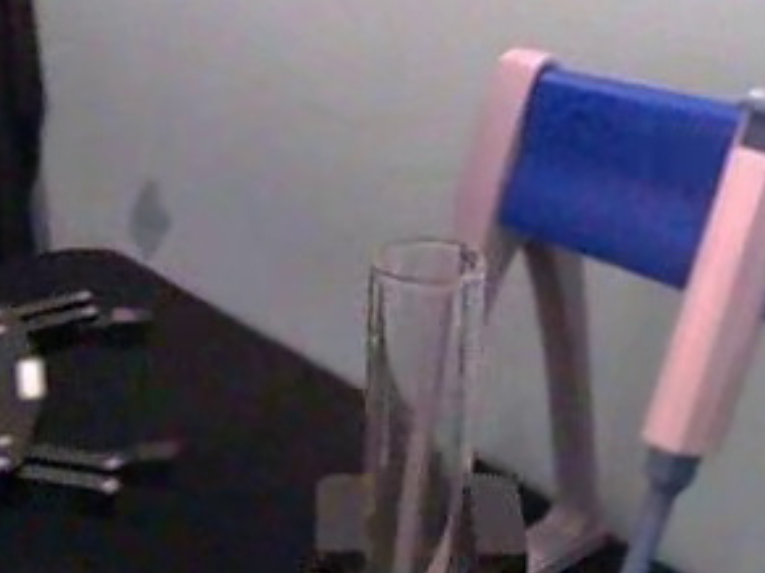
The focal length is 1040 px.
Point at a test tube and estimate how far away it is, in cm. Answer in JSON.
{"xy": [442, 295], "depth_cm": 13.1}
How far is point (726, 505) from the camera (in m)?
0.514
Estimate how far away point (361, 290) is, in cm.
70.9
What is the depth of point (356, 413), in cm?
68.7
